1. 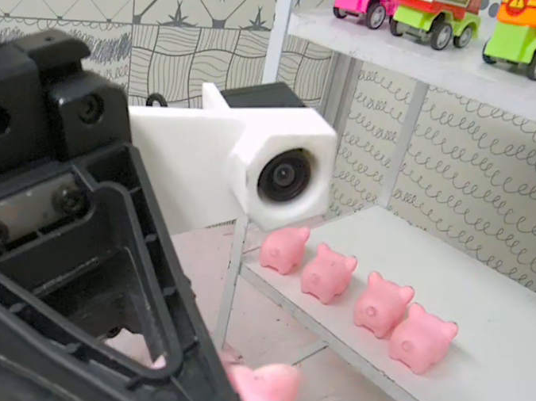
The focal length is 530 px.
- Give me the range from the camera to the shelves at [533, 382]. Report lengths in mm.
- 374 millimetres
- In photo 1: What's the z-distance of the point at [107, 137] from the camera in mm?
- 145 millimetres
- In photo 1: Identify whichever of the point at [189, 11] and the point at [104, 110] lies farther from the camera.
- the point at [189, 11]
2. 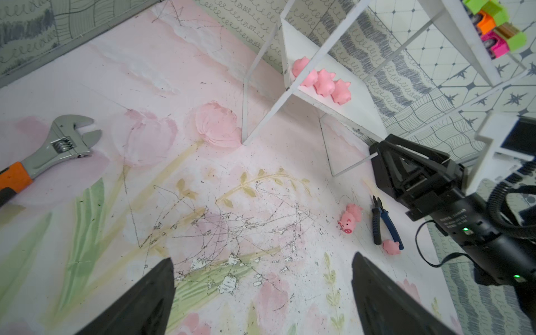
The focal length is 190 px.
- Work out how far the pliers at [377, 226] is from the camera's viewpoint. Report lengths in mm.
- 513 millimetres
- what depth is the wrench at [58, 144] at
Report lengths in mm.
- 227 millimetres
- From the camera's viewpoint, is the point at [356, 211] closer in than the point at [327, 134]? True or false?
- true
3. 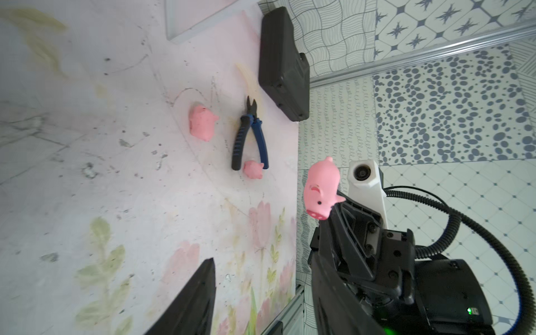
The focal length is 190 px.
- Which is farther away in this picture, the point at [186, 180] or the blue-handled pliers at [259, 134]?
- the blue-handled pliers at [259, 134]
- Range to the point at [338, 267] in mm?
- 191 millimetres
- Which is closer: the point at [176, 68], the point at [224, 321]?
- the point at [176, 68]
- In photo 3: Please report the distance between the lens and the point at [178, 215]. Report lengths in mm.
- 240 millimetres
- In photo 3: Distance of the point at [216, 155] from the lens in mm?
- 309 millimetres
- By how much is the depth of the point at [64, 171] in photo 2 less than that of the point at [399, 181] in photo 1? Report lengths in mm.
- 570 millimetres
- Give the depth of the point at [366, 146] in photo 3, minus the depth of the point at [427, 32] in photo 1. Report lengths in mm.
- 345 millimetres
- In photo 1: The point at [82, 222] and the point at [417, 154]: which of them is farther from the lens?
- the point at [417, 154]
